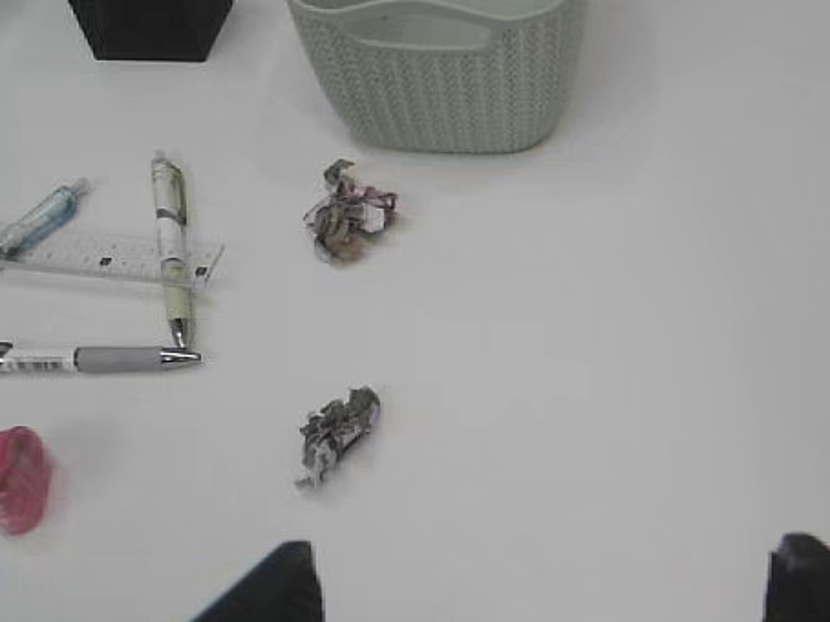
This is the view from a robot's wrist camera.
| distance from camera to the pink sharpener | 14.2 inches |
| distance camera to the scraps | 15.3 inches |
| object length the scraps | 1.8 inches |
| gripper opening for the scraps | 0.9 inches |
